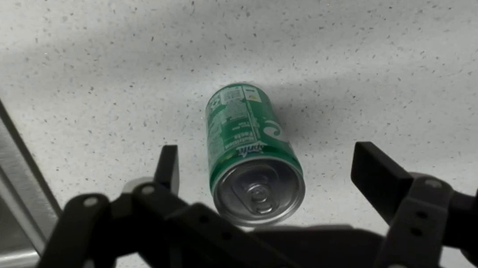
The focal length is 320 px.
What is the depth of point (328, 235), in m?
0.092
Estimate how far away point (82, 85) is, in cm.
25.8
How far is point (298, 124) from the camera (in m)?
0.293
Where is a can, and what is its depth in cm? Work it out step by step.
Position in the image: (255, 169)
Endpoints: (208, 161), (291, 147)
Apparent size = √((291 − 208)² + (161 − 147)²) = 84 px
Actual size ≈ 5.1 cm
Distance = focal length × actual size / apparent size = 320 × 5.1 / 84 = 19.4 cm
